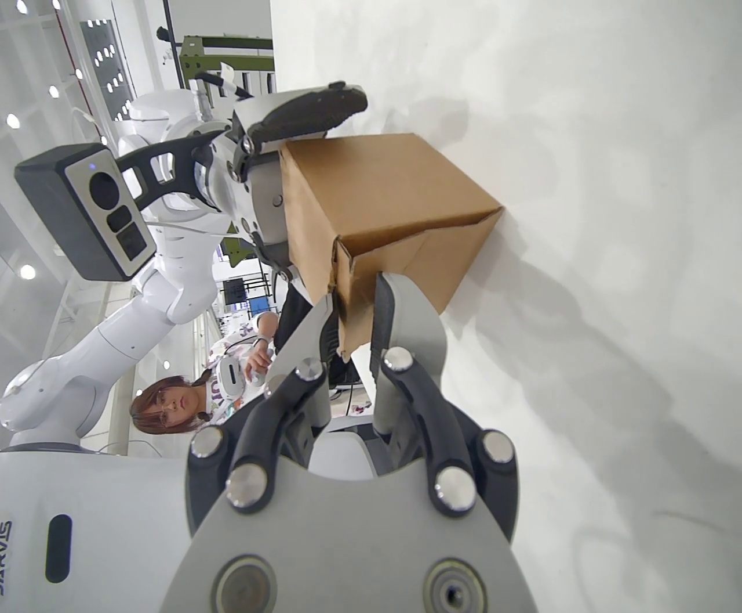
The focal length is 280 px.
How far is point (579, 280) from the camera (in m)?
0.099
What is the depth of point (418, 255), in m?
0.121
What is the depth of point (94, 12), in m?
3.861
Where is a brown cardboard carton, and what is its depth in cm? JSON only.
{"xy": [369, 205], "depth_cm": 11.5}
